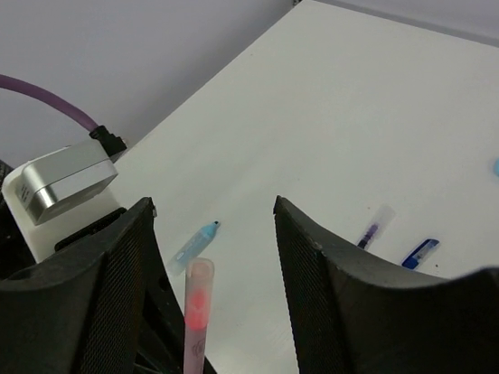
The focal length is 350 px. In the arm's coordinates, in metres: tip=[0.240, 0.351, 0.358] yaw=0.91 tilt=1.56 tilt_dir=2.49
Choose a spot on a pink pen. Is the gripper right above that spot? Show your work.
Pink pen: pixel (200, 267)
Spot straight below the gripper: (324, 358)
Offset right in the image: about -0.014 m
Offset up in the image: about -0.017 m (as if seen from straight overhead; perspective puts the point's pixel above the landing spot)
Image right, in the arm's axes = (cos(yaw), sin(yaw)) = (cos(0.91), sin(0.91)) = (0.614, 0.790)
Image up, in the arm's axes = (-sin(yaw), cos(yaw)) = (-0.790, 0.614)
Move = offset right * image right + offset up * image up = -0.014 * (0.614, 0.790) + (-0.017) * (-0.790, 0.614) = (0.005, -0.021) m
New position = tip + move = (0.240, 0.351) + (0.005, -0.021) = (0.245, 0.330) m
Length of the move = sqrt(0.005^2 + (-0.021)^2) = 0.022 m
Lined up (within 0.02 m)? 0.022 >= 0.02, so no
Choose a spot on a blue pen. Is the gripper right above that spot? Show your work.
Blue pen: pixel (208, 236)
Spot straight below the gripper: (324, 358)
Offset right in the image: about -0.140 m
Offset up in the image: about 0.174 m
Image right, in the arm's axes = (cos(yaw), sin(yaw)) = (cos(0.91), sin(0.91)) = (0.614, 0.790)
Image up, in the arm's axes = (-sin(yaw), cos(yaw)) = (-0.790, 0.614)
Move = offset right * image right + offset up * image up = -0.140 * (0.614, 0.790) + 0.174 * (-0.790, 0.614) = (-0.223, -0.004) m
New position = tip + move = (0.240, 0.351) + (-0.223, -0.004) = (0.017, 0.347) m
Length of the move = sqrt((-0.223)^2 + (-0.004)^2) = 0.223 m
Lined up (within 0.02 m)? 0.223 >= 0.02, so no
